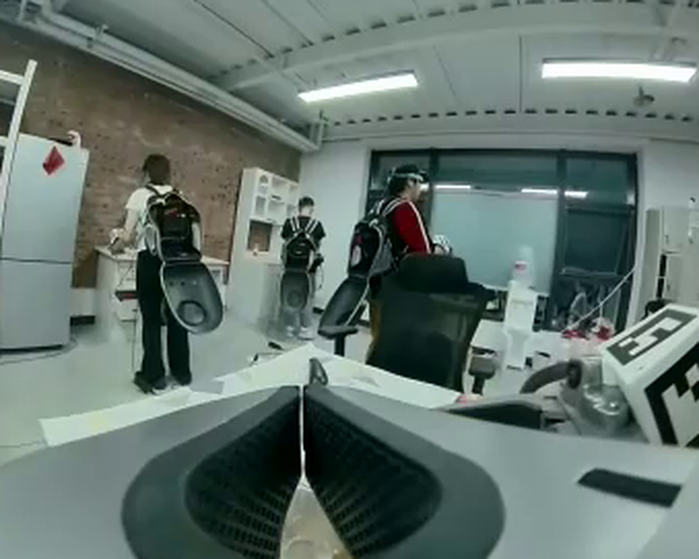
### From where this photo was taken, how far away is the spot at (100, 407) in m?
~1.37 meters

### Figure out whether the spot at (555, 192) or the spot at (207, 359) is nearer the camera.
the spot at (207, 359)

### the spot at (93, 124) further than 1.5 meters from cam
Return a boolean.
true

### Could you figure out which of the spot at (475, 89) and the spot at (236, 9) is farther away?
the spot at (475, 89)

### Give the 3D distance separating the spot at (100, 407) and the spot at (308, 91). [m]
~3.04 meters

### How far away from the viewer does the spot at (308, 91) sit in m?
~2.66 meters

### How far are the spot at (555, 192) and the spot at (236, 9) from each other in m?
~3.98 meters

